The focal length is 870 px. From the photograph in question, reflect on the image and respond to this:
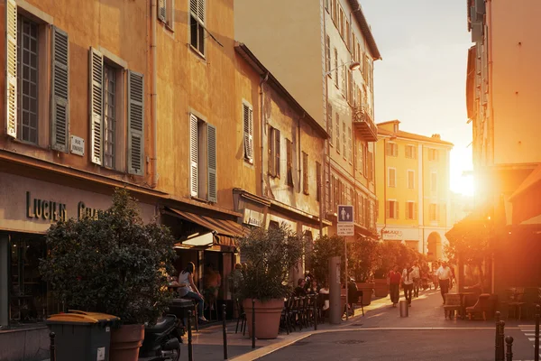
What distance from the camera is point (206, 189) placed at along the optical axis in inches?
899

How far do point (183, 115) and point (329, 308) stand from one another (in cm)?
696

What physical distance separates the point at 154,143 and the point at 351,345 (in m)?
5.91

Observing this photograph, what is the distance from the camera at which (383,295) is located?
46344 mm

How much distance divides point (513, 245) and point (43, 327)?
17730mm

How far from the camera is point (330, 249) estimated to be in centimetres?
2914

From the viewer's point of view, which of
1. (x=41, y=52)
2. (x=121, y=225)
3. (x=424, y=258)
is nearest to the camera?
(x=121, y=225)

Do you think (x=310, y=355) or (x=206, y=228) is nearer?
(x=310, y=355)

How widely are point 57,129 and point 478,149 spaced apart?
34.3m

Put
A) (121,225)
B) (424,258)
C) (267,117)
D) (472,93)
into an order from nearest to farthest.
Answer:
(121,225)
(267,117)
(472,93)
(424,258)

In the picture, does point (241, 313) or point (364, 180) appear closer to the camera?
point (241, 313)

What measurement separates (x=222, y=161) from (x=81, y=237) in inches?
516

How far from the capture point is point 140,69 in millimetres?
18328

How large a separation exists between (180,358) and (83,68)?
17.6ft

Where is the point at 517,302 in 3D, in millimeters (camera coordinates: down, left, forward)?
(3546, -7158, 25391)

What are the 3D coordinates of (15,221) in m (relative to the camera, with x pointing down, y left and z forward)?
(0.61, 3.76, 12.91)

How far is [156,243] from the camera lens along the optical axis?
39.8ft

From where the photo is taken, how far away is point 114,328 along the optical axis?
37.0 feet

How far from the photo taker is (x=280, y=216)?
3198 cm

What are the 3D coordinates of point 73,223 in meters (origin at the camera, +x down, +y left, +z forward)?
(0.58, 2.68, 11.91)

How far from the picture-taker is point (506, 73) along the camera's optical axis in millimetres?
29375

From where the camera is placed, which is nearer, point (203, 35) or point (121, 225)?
point (121, 225)

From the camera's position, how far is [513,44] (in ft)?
95.8
